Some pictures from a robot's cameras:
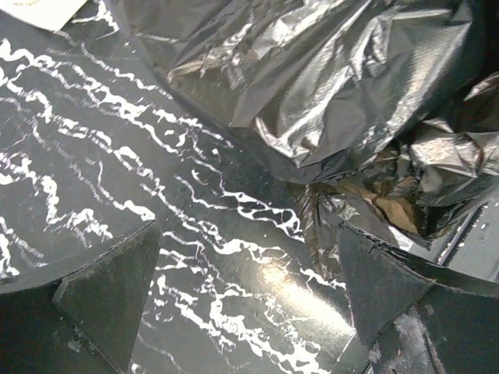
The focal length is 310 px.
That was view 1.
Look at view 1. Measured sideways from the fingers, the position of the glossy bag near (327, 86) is 3 cm to the right.
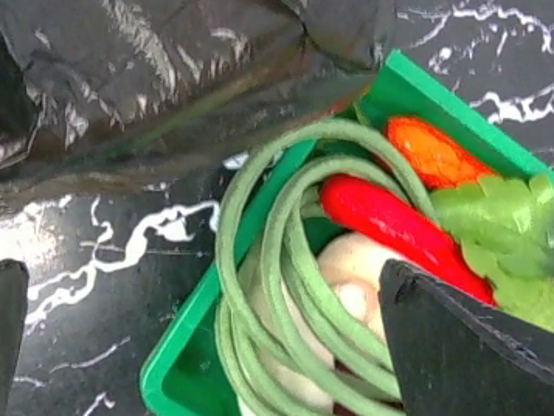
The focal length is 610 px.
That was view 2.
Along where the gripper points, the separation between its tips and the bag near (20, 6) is 2 cm.
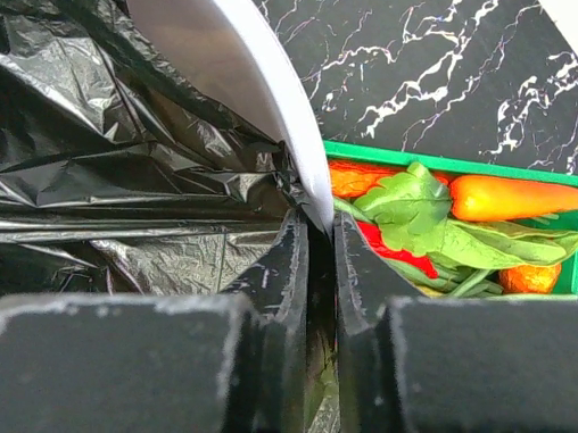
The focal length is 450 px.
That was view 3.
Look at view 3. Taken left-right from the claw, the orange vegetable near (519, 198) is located 19 cm to the right.
